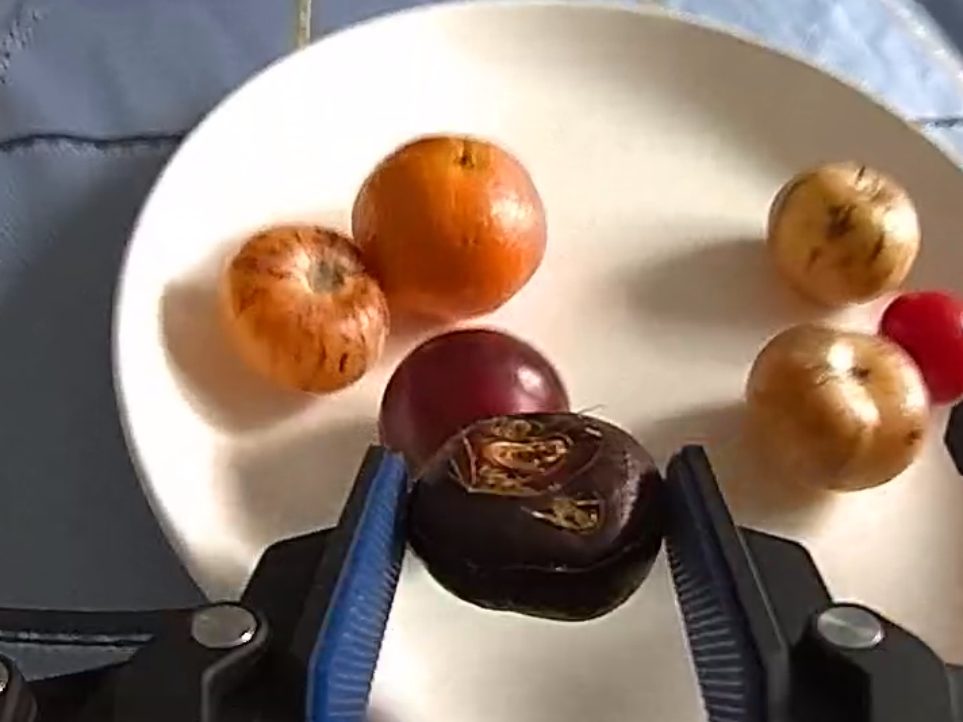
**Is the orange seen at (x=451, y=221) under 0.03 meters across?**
No

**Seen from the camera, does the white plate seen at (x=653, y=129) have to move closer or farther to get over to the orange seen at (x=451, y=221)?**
Closer

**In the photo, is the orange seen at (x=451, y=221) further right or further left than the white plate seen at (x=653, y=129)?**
Left

